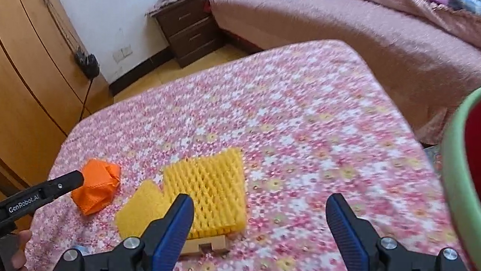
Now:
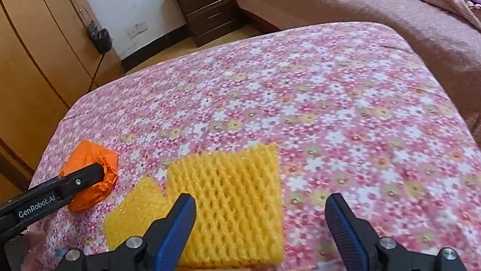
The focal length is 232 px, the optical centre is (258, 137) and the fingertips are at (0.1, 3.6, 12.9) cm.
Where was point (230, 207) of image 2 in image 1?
[209, 194]
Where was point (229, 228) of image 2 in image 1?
[209, 209]
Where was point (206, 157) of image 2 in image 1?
[191, 162]
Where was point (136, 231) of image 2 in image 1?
[138, 228]
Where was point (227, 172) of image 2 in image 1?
[206, 171]
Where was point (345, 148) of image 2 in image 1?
[294, 147]
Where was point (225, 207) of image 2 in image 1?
[206, 194]
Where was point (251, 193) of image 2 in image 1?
[223, 183]
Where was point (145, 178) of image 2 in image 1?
[146, 183]
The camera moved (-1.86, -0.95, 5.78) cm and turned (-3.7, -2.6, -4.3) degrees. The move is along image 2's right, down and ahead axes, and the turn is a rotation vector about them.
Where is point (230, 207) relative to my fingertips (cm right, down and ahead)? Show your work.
Match in image 1: (209, 194)
Lens distortion: small
Without the rotation = (209, 194) rotated by (3.7, 2.6, 4.3) degrees = (217, 175)
Parallax in y = 175 - 207 = -32 px
Pixels from centre = 175 - 137 = 38 px
Depth = (focal length × move down - pixels from centre × move ahead) / parallax = (232 × (-0.95) - 38 × 5.78) / (-32) = (-220.4 - 219.64) / (-32) = -440.04 / (-32) = 13.8 cm
Right of the camera ≈ -1.8 cm
Down from the camera ≈ 4.3 cm
Offset = (right, down, depth) - fingertips = (-1.8, 4.3, 13.8) - (0.1, 3.6, 12.9) = (-1.9, 0.7, 0.9) cm
Between the fingers? maybe
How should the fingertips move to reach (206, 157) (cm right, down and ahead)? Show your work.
Match in image 1: (191, 162)
Lens distortion: small
Without the rotation = (191, 162) rotated by (3.7, 2.6, 4.3) degrees = (201, 142)
Parallax in y = 142 - 157 = -15 px
Pixels from centre = 142 - 137 = 5 px
Depth = (focal length × move down - pixels from centre × move ahead) / parallax = (232 × (-0.95) - 5 × 5.78) / (-15) = (-220.4 - 28.9) / (-15) = -249.3 / (-15) = 16.6 cm
Right of the camera = (x - centre x) × depth / focal length = (206 - 258) × 16.6 / 232 = -3.7 cm
Down from the camera = (y - centre y) × depth / focal length = (157 - 137) × 16.6 / 232 = 1.4 cm
Offset = (right, down, depth) - fingertips = (-3.7, 1.4, 16.6) - (0.1, 3.6, 12.9) = (-3.8, -2.2, 3.7) cm
Between the fingers? no
